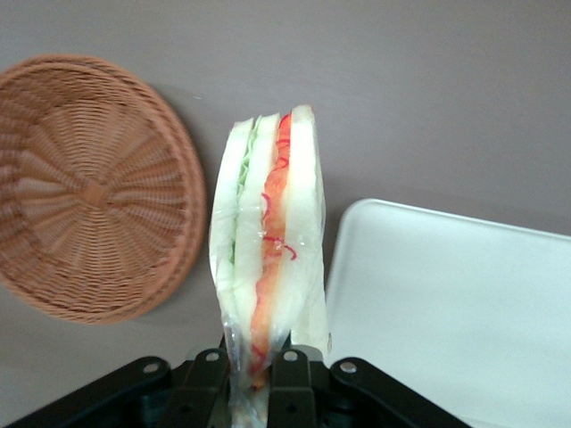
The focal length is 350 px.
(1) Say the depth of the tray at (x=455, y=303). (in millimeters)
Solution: That's 400 mm.
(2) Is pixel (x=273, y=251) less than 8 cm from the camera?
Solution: no
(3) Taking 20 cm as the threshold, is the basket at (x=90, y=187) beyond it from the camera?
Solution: yes
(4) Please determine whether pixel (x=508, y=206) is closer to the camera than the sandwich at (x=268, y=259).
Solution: no
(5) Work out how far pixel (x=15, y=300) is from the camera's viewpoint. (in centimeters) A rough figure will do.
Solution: About 46 cm.
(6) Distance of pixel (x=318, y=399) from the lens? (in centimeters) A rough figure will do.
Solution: It's 11 cm away.
